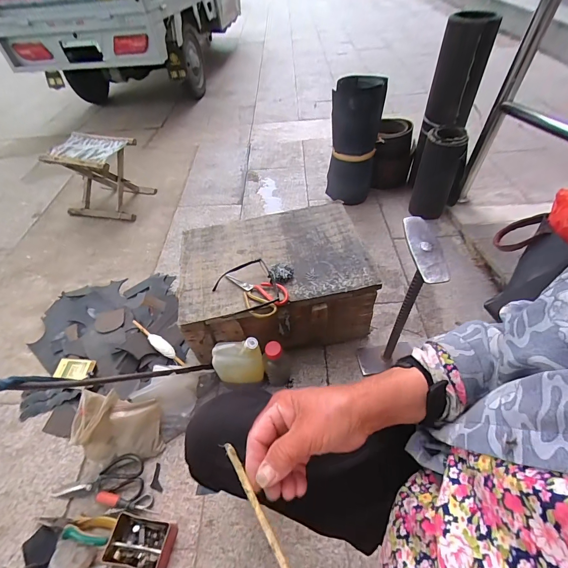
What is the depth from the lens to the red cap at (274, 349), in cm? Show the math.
Edge pixels: (273, 340), (273, 360)
Real span parallel to the image plane ≈ 4.7 cm
Span in the image = 360 - 340 = 20 px
Focal length ≈ 310 px
Distance = focal length × real span / span in the image = 310 × 4.7 / 20 = 72.8 cm
